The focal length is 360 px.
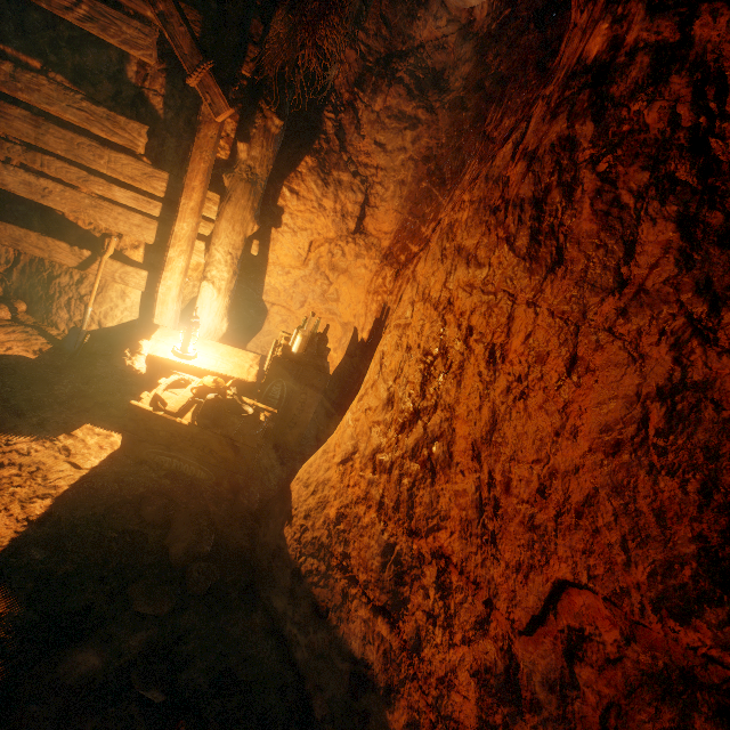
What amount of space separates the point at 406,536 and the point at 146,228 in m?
3.77

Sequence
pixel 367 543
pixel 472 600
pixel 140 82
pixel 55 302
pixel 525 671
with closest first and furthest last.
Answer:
pixel 525 671, pixel 472 600, pixel 367 543, pixel 140 82, pixel 55 302

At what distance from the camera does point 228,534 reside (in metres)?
2.83

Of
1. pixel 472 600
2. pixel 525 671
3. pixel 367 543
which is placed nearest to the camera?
pixel 525 671

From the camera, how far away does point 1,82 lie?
118 inches

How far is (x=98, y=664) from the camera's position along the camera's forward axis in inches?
78.1

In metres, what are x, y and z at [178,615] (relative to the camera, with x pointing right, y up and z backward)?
(-1.18, -1.58, -2.31)

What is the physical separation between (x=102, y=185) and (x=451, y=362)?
12.2ft

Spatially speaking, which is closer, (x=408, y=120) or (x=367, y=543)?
(x=367, y=543)

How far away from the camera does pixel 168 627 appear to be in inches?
88.0

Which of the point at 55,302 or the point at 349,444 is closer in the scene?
the point at 349,444

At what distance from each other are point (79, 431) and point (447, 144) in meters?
4.15

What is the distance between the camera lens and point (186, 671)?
2145 mm

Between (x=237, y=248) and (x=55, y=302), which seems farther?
(x=55, y=302)

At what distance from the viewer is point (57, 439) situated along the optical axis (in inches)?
112

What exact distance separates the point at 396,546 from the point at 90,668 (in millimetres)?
1766

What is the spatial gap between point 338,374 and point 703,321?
3.97 m

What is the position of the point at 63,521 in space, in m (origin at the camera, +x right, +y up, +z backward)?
(-1.95, -1.02, -2.36)

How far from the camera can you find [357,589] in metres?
2.16

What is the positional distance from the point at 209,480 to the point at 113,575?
0.95 metres

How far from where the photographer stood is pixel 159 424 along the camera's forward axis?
116 inches

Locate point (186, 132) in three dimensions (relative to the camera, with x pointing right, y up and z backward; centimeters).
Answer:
(-172, 224, -352)

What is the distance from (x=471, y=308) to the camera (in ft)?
6.00
